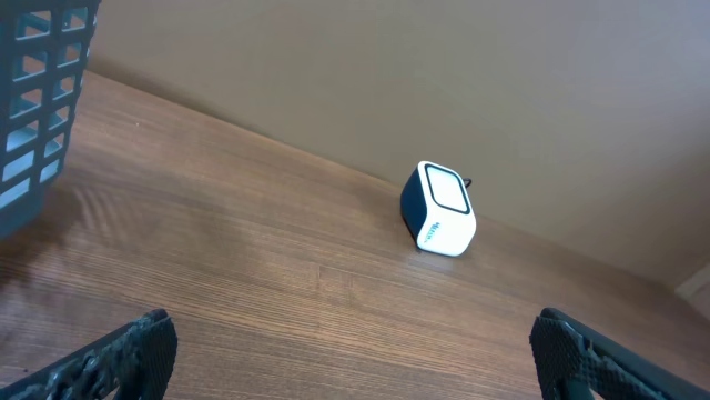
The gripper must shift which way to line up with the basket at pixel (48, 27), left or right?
left
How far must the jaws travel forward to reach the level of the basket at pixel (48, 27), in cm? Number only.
16.0
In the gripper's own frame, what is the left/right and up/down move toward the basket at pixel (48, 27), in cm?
left by 17.9, up by 7.2
